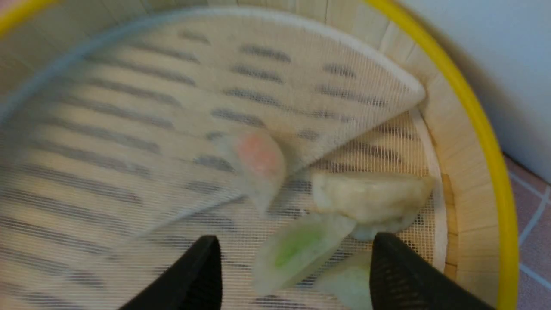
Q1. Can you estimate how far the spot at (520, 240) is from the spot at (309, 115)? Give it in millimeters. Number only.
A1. 126

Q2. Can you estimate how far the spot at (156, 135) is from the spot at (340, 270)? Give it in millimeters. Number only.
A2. 109

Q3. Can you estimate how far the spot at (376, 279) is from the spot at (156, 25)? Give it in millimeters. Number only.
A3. 175

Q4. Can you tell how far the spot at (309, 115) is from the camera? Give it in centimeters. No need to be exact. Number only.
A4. 19

